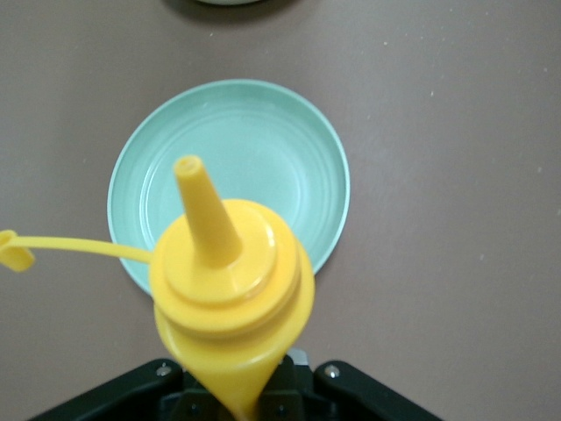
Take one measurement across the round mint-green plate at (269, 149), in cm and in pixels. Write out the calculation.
Actual span: about 19.5 cm
Opposite edges: (120, 154), (349, 184)
Span in the image = sqrt((349 - 120)^2 + (184 - 154)^2) = 231 px
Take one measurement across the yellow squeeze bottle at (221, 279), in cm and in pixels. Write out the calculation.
Actual span: about 5.1 cm
Opposite edges: (180, 362), (260, 205)
Span in the image = sqrt((260 - 180)^2 + (362 - 205)^2) = 176 px
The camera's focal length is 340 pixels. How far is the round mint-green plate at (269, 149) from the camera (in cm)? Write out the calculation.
Depth = focal length * actual span / span in the image = 340 * 19.5 / 231 = 28.7 cm
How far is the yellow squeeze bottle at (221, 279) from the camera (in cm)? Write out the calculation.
Depth = focal length * actual span / span in the image = 340 * 5.1 / 176 = 9.9 cm
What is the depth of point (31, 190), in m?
0.323
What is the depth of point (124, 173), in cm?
29.1
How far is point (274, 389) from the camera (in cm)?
9.7
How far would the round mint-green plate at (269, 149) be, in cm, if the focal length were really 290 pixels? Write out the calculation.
Depth = focal length * actual span / span in the image = 290 * 19.5 / 231 = 24.5 cm
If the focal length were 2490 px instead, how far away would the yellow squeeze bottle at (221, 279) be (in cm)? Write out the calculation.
Depth = focal length * actual span / span in the image = 2490 * 5.1 / 176 = 72.2 cm
